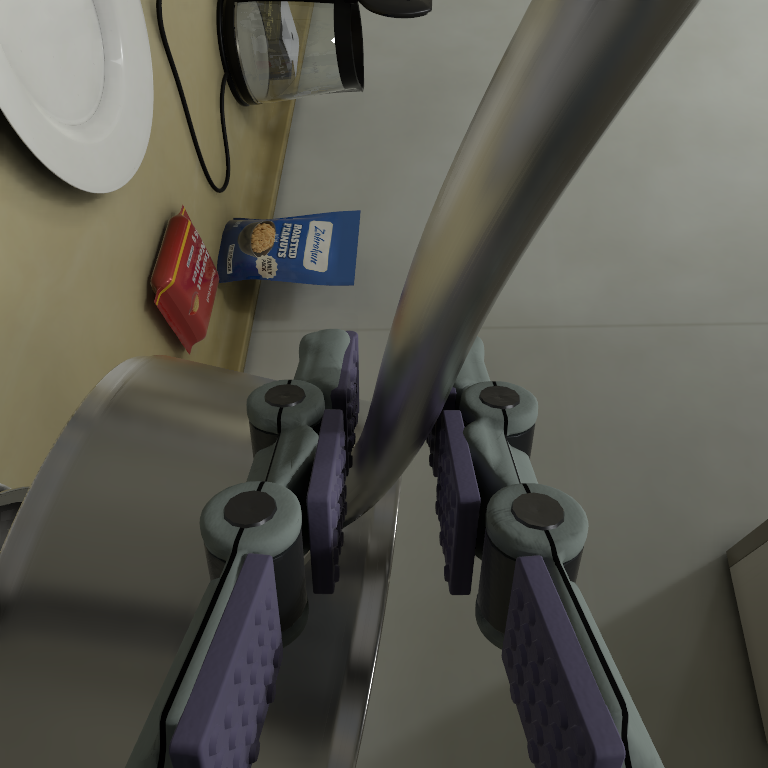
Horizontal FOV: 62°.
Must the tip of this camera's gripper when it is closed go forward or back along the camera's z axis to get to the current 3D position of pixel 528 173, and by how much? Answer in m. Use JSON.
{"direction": "back", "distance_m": 0.069}

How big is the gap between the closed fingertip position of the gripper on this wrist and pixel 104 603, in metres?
0.081

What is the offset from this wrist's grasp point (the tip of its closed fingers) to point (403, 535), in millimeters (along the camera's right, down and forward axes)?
(21, 169, 598)

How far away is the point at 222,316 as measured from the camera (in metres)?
0.896

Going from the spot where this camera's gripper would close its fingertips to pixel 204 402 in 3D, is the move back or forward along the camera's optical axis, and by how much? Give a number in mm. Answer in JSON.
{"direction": "forward", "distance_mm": 50}

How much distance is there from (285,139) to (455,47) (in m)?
0.382

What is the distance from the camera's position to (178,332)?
0.721m

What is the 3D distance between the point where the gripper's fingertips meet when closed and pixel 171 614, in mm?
71

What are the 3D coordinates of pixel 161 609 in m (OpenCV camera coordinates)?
(-0.052, 0.053, 0.150)

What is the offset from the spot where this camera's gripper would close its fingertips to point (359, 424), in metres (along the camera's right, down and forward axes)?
(-0.009, 0.007, 0.061)

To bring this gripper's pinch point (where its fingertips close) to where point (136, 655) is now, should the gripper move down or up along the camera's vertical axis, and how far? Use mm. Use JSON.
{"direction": "down", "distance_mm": 57}

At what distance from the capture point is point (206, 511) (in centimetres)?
9.5

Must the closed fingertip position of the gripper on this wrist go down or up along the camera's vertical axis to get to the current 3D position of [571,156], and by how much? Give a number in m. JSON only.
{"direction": "up", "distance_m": 0.031}

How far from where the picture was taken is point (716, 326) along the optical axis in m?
0.835

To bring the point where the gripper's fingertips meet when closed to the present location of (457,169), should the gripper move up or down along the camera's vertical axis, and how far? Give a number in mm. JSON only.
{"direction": "up", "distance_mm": 34}

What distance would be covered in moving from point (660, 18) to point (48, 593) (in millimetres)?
159

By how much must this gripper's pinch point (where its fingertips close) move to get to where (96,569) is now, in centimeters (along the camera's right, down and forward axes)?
(-7.0, 3.8, 1.1)

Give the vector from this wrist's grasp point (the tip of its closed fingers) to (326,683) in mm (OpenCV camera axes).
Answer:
(-15, 65, 12)

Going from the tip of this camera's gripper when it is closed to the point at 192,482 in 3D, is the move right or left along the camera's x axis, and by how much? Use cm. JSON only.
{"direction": "left", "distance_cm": 5.1}
